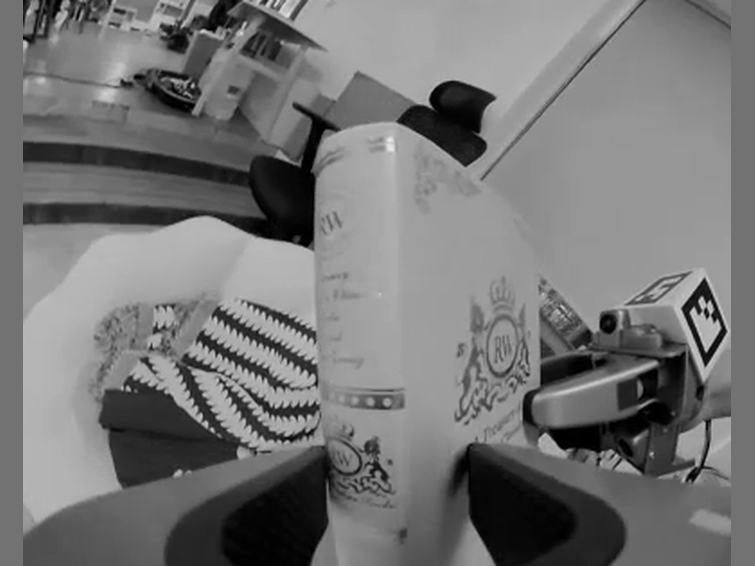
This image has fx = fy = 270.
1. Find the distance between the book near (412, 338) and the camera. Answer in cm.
6.6 cm
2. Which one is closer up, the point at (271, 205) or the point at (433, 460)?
the point at (433, 460)
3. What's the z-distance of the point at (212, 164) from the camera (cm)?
132.4 cm
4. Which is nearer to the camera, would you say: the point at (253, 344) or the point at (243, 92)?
the point at (253, 344)
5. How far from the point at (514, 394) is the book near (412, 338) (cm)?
7.2 cm
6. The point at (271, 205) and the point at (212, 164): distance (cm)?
84.0 cm
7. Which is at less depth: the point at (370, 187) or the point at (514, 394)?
the point at (370, 187)
